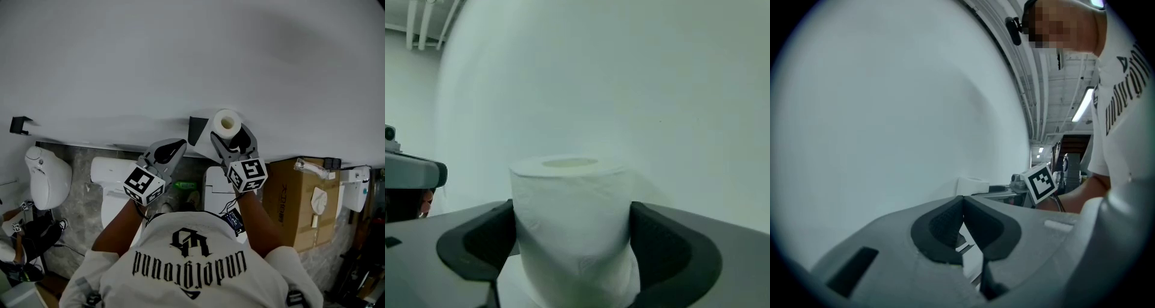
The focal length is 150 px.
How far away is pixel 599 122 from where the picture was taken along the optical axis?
15.2 cm

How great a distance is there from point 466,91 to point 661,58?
1.932ft

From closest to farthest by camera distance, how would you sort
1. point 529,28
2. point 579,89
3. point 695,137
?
point 695,137
point 579,89
point 529,28

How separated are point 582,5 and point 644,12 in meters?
0.09

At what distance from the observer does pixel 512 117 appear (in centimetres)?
24.5

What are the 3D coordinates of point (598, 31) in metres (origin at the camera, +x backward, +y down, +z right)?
(-0.137, -0.142, 0.027)

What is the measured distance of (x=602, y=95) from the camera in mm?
146

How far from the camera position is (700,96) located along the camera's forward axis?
0.318 ft

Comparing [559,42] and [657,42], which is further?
[559,42]

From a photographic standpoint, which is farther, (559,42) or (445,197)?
(445,197)

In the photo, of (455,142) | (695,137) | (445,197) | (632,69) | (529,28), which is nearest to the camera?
(695,137)

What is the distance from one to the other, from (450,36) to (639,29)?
5.962ft

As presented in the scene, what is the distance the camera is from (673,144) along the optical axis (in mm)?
115

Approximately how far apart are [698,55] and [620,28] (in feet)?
0.28

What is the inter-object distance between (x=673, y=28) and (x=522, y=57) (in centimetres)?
23.6

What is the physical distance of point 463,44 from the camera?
498mm

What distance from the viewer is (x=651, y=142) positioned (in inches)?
4.94

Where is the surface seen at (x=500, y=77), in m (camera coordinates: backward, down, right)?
(-0.269, -0.164, -0.171)

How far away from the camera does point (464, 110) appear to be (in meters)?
0.43

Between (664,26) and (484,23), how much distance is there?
59.1 centimetres

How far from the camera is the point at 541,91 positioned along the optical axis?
7.73 inches

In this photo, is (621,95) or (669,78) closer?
(669,78)

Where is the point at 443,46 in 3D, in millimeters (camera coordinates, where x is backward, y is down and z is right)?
(-1158, -1340, -1769)
